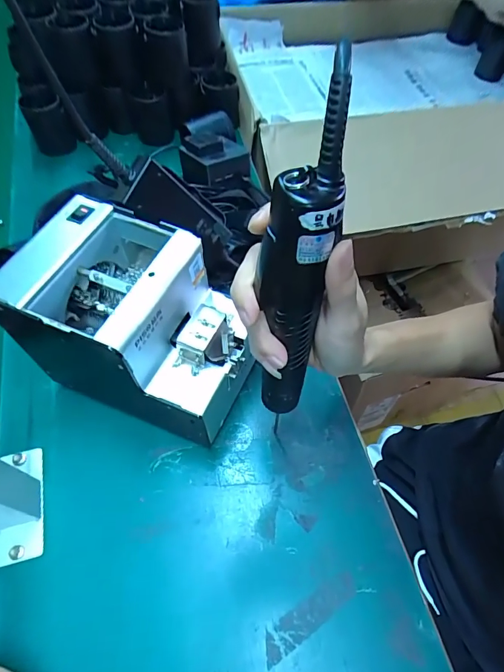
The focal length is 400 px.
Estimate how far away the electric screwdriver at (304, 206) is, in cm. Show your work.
Opposite edges: (343, 40), (266, 408)
Physical span across the view ~ 24.0 cm
Span in pixels = sqrt((343 - 266)**2 + (408 - 40)**2) = 376 px
Depth = focal length * physical span / span in pixels = 400 * 24.0 / 376 = 25.5 cm
